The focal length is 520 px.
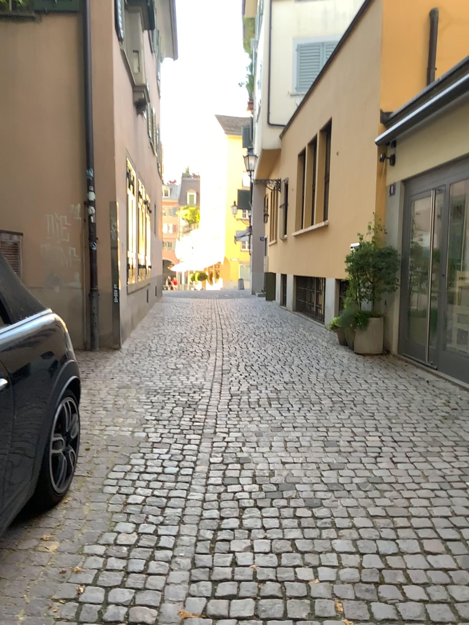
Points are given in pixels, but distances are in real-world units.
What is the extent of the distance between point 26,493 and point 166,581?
0.67 metres

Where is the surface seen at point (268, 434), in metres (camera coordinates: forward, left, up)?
(3.92, -0.27, -0.97)

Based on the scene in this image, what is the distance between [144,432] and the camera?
394cm

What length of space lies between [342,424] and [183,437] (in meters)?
1.25

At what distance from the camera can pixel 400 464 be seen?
3.27 metres

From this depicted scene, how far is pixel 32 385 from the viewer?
2.22 meters

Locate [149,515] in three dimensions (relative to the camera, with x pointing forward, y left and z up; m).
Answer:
(2.66, 0.43, -1.07)

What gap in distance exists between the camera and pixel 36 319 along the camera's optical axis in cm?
235

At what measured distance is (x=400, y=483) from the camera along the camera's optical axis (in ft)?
9.78

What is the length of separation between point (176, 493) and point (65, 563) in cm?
81

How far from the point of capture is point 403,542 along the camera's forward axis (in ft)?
7.77

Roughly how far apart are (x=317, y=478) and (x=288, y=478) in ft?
0.57

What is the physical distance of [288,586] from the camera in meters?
2.10

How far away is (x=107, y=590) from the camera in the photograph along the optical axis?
2.06 metres

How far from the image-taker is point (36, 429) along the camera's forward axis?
2229 millimetres

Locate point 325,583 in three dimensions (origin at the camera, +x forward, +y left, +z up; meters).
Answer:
(2.11, -0.37, -1.13)
